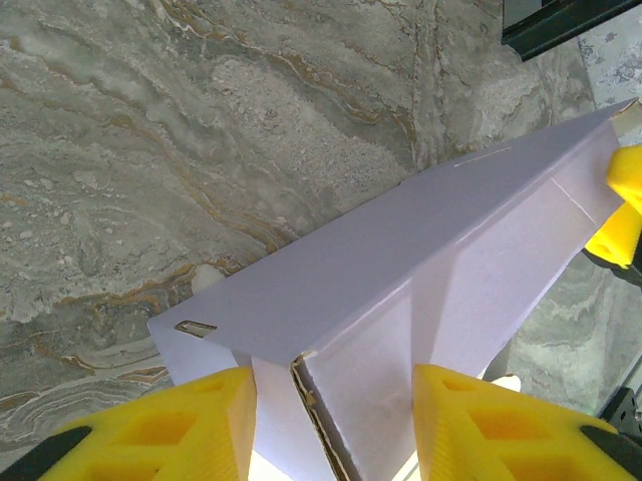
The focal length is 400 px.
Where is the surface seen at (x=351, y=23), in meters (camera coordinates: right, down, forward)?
(0.019, -0.162, 0.292)

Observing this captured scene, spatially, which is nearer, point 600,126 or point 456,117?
point 600,126

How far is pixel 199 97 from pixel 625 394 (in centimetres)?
57.6

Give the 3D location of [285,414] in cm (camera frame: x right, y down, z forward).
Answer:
(-0.9, 3.9, 8.8)

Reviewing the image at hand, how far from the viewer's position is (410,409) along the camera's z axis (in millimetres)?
91

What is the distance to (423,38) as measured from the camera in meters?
0.339

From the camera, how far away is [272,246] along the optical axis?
234 millimetres

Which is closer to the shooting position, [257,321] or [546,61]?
[257,321]

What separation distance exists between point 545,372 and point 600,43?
512 mm

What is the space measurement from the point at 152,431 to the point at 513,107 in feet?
1.468

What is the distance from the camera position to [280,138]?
0.246m

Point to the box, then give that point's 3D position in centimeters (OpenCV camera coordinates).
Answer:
[401, 271], at (1.9, 0.8, 10.1)

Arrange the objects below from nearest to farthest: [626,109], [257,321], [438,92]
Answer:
[257,321], [626,109], [438,92]

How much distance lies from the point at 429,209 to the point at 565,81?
0.473 m

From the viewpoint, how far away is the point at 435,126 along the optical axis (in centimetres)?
33.5

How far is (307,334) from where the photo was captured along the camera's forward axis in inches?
3.44

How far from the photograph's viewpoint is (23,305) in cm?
16.4

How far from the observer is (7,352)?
0.160 m
